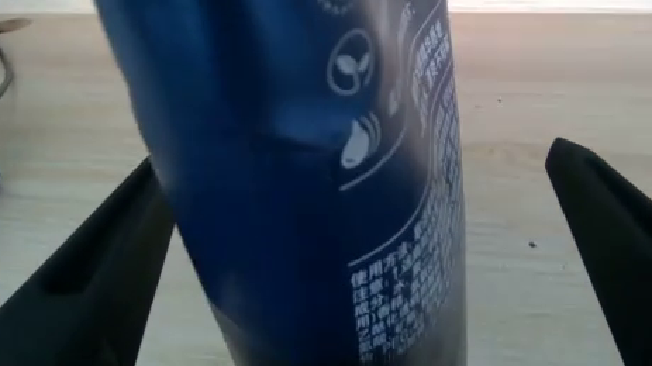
<question>Tell me if the spot at pixel x=19, y=165 is farther away than the spot at pixel x=516, y=231. True or false?</question>
<answer>True</answer>
<question>Checking: how far is the spot at pixel x=475, y=58 from my camera right now?</question>
<answer>Approximately 12.3 inches</answer>
<question>How far off is the spot at pixel x=530, y=79 from the spot at pixel x=516, y=231?</question>
<answer>Approximately 5.3 inches</answer>
<question>Which of the two, the spot at pixel x=106, y=134 or the spot at pixel x=19, y=68, is further from the camera?</question>
<answer>The spot at pixel x=19, y=68</answer>
<question>From where this photo was taken, how far away is the spot at pixel x=473, y=2?</question>
<answer>Approximately 15.5 inches</answer>
<question>what depth is the spot at pixel x=530, y=79 at</question>
<answer>Approximately 11.2 inches</answer>
<question>What distance is there between the spot at pixel x=19, y=68 and the spot at pixel x=106, y=134?</question>
<answer>Approximately 7.1 inches</answer>
